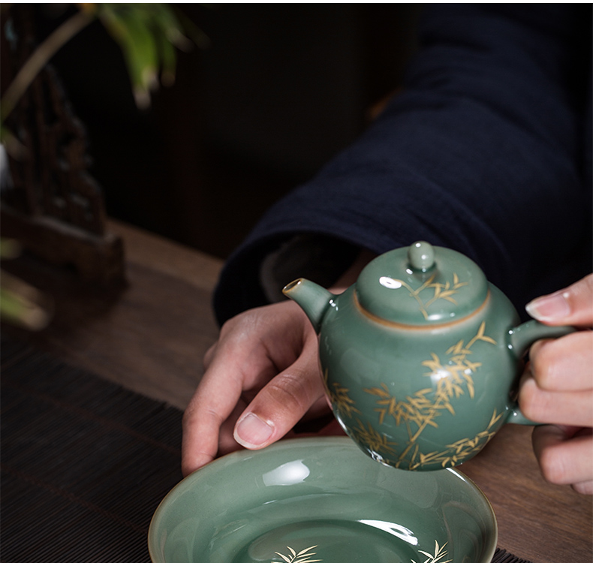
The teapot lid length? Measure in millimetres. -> 59 millimetres.
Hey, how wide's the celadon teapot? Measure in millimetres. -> 123 millimetres wide.
